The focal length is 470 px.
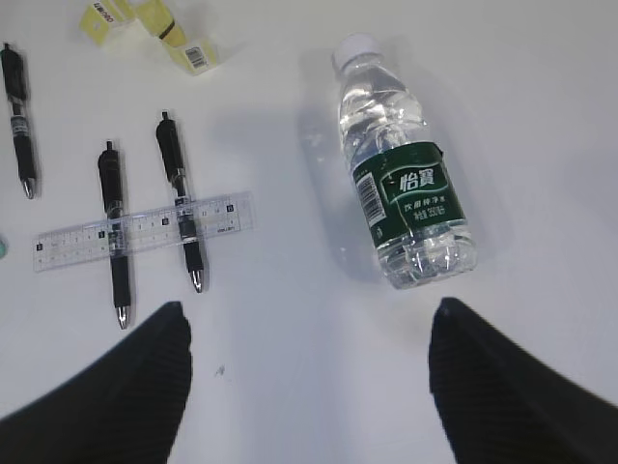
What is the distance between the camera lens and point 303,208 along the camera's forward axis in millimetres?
353

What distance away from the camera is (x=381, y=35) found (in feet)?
1.230

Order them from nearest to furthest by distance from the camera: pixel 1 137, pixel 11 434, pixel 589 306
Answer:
pixel 11 434
pixel 589 306
pixel 1 137

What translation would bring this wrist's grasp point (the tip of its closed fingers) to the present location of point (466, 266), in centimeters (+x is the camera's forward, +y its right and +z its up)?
(16.4, 9.5, -0.6)

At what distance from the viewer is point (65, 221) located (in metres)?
0.376

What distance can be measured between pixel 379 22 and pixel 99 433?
0.368 meters

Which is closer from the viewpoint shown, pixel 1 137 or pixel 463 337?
pixel 463 337

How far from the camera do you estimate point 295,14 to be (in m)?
0.390

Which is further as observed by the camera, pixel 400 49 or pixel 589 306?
pixel 400 49

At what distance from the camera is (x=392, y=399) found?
0.316 metres

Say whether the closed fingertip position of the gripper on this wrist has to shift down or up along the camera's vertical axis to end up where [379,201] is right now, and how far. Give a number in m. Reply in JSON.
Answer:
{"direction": "up", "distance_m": 0.033}

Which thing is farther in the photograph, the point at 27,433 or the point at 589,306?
the point at 589,306

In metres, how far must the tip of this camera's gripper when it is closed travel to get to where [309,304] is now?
0.219

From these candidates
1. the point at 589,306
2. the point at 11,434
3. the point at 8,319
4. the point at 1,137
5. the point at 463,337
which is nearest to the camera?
the point at 11,434

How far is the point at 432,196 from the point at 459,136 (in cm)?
8.7

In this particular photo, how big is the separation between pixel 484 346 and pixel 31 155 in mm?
403

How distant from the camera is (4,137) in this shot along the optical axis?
1.317 feet

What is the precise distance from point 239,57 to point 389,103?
5.78 inches

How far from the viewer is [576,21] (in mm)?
355

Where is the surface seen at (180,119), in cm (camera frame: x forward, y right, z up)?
(38.3, -10.5, 7.6)

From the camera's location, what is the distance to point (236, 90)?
15.04 inches

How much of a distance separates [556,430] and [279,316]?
0.281 meters

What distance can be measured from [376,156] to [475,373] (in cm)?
21.8

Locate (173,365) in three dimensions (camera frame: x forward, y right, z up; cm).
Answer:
(10.4, -3.0, -3.3)

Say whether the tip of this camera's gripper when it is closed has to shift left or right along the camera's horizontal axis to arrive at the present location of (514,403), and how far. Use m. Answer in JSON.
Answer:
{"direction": "right", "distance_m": 0.033}

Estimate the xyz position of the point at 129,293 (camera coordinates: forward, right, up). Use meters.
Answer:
(0.353, -0.134, -0.059)

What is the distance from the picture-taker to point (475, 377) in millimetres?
91
